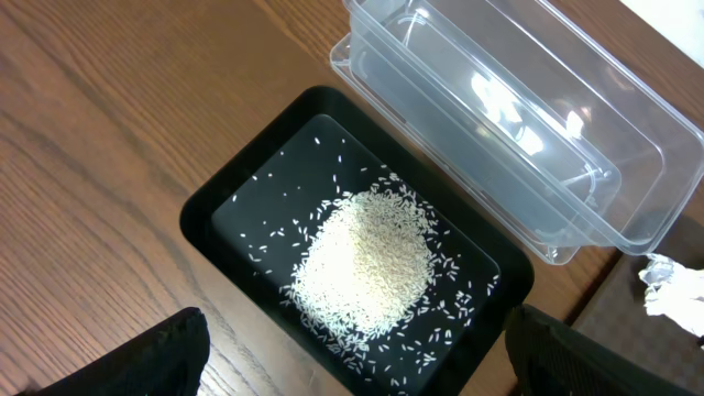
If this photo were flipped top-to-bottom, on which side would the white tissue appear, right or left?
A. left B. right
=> B.
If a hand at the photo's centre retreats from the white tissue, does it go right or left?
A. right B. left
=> B.
